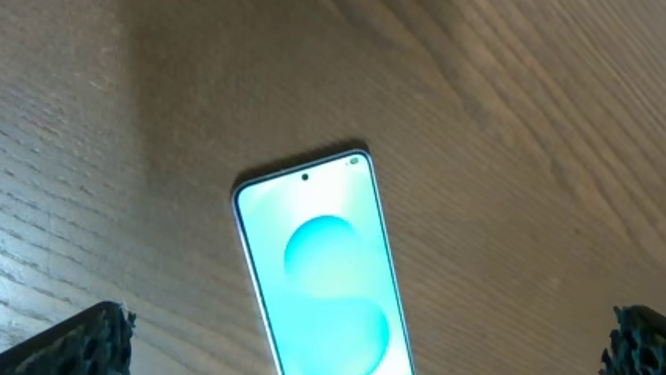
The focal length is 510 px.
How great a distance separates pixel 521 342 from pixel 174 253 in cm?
22.4

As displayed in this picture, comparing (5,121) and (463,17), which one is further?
(463,17)

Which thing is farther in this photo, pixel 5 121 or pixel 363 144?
pixel 363 144

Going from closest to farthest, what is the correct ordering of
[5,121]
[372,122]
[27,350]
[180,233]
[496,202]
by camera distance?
1. [27,350]
2. [5,121]
3. [180,233]
4. [372,122]
5. [496,202]

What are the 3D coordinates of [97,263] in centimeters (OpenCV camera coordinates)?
(-9.7, 3.1, 22.0)

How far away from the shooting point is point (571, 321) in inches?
13.44

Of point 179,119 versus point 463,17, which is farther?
point 463,17

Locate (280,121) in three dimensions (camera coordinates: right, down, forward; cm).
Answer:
(-2.4, -3.2, 24.1)

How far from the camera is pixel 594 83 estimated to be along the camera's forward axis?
0.319 meters

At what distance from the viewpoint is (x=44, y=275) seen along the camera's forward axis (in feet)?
0.700

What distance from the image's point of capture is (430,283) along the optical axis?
290 millimetres

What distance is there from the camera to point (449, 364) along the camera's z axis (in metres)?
0.304

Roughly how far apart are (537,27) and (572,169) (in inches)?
3.78

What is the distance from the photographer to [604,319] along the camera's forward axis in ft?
1.164

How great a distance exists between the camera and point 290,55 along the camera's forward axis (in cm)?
23.7

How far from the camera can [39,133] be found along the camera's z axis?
0.204 m

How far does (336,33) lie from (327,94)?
0.030 meters

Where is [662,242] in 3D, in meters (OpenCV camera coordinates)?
(0.250, 0.042, 0.370)

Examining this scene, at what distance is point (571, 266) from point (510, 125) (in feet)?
0.367

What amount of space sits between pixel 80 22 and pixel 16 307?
115mm

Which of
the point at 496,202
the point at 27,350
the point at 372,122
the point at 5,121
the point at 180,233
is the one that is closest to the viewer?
the point at 27,350

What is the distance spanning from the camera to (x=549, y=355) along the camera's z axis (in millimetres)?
338

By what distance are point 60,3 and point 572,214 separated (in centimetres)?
30.8
